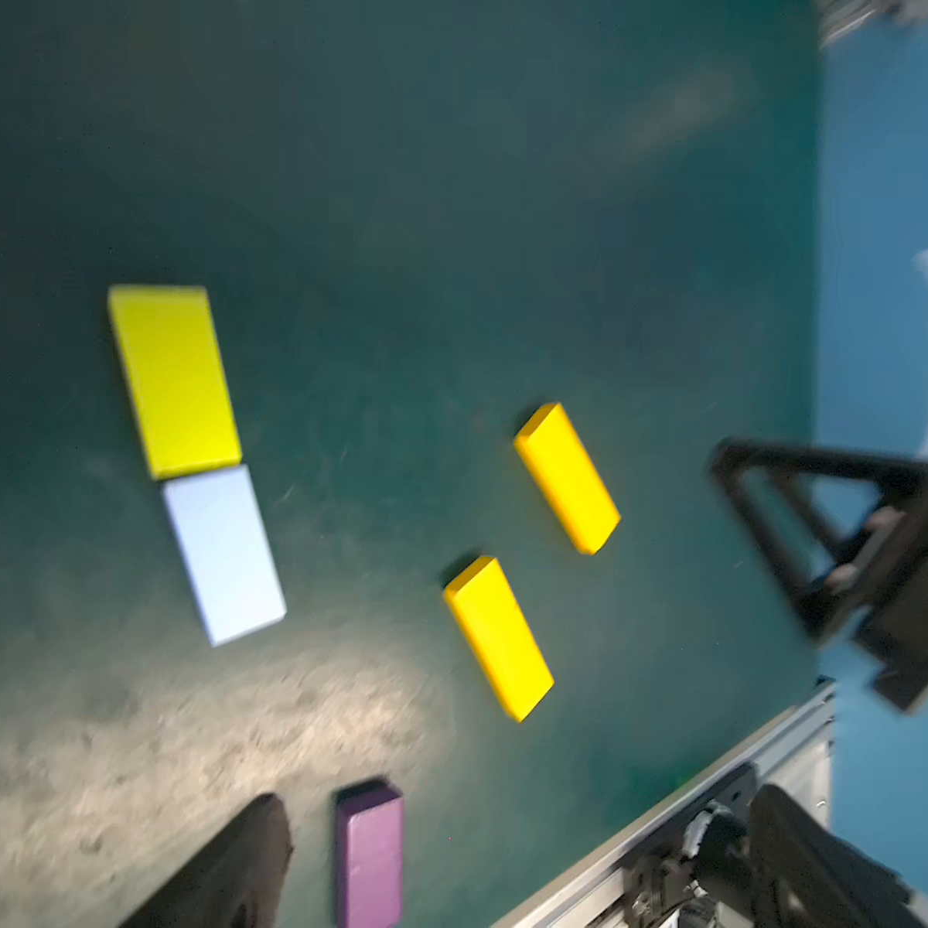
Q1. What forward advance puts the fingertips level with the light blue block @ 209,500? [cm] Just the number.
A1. 10.9

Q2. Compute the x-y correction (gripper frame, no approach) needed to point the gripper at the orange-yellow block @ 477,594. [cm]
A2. 2.2 left; 8.5 down

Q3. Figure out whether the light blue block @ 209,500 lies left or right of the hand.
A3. left

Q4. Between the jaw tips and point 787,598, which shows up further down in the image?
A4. the jaw tips

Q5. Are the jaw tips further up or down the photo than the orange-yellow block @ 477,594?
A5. down

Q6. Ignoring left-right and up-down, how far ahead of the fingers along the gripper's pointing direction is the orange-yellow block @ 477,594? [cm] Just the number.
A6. 16.3

